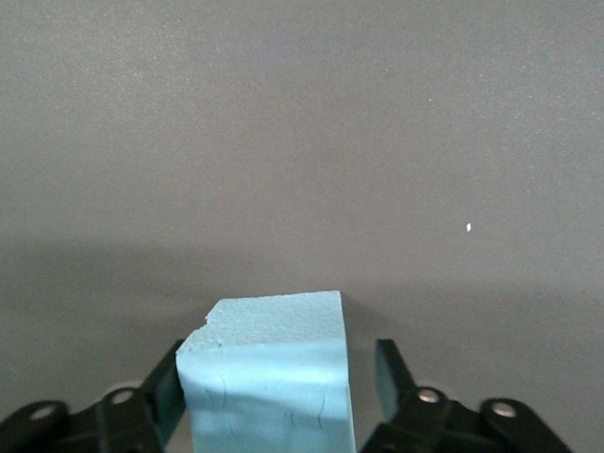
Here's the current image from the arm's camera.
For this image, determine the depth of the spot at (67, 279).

18.5 cm

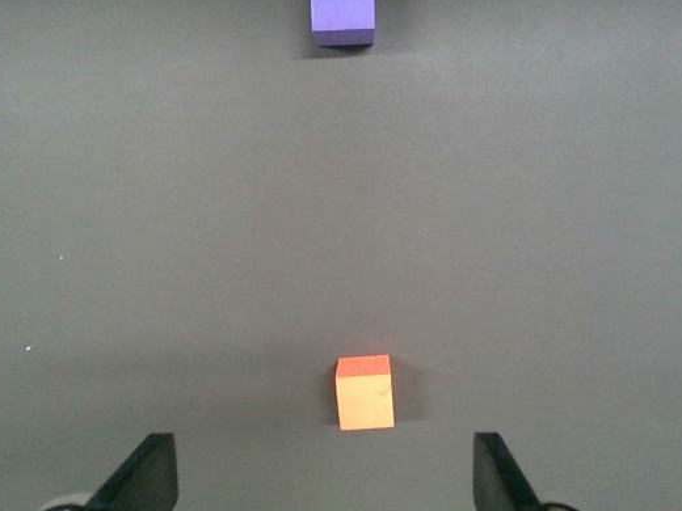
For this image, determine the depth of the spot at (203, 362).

61.9 cm

